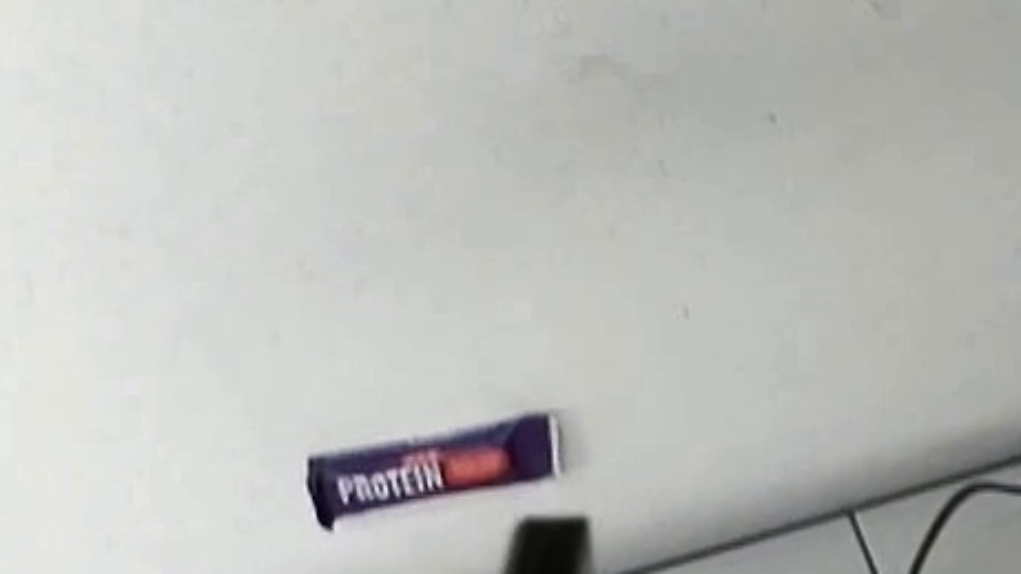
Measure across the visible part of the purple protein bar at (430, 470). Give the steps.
Actual size ≈ 14.4 cm
Edges: (311, 494), (560, 444)
Size in the image = √((560 − 311)² + (494 − 444)²) = 254 px
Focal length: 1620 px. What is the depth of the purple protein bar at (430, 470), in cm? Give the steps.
Distance = focal length × actual size ÷ size in the image = 1620 × 14.4 ÷ 254 = 91.8 cm
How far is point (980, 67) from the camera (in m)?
0.84
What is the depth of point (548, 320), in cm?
88.4
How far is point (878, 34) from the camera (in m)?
0.82
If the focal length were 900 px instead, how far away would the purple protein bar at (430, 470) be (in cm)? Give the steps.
Distance = focal length × actual size ÷ size in the image = 900 × 14.4 ÷ 254 = 51.0 cm
